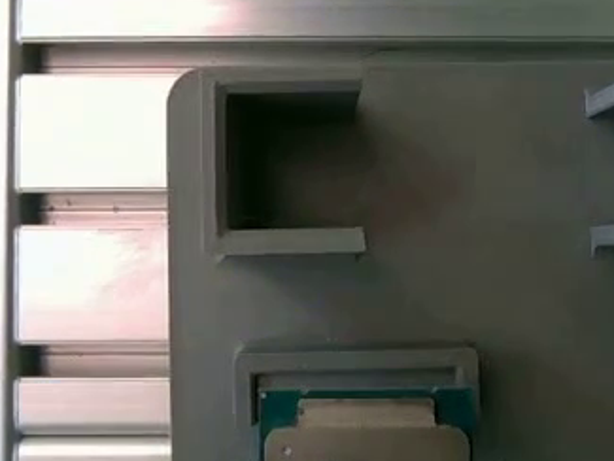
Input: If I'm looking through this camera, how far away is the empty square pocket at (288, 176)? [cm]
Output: 19.2 centimeters
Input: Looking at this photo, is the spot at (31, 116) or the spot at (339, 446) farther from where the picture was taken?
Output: The spot at (31, 116)
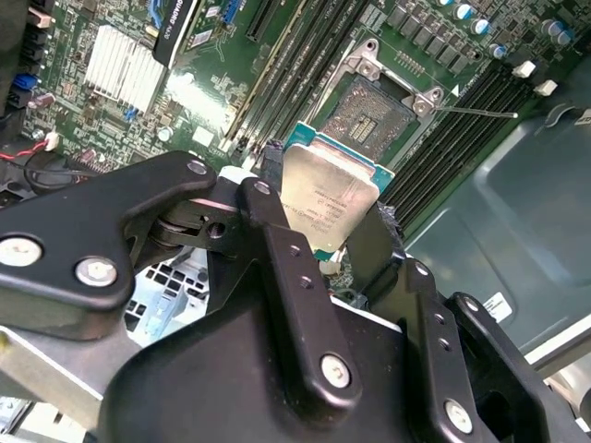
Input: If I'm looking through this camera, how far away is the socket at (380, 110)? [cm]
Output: 25.4 centimeters
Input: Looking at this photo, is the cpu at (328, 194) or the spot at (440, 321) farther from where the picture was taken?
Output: The cpu at (328, 194)
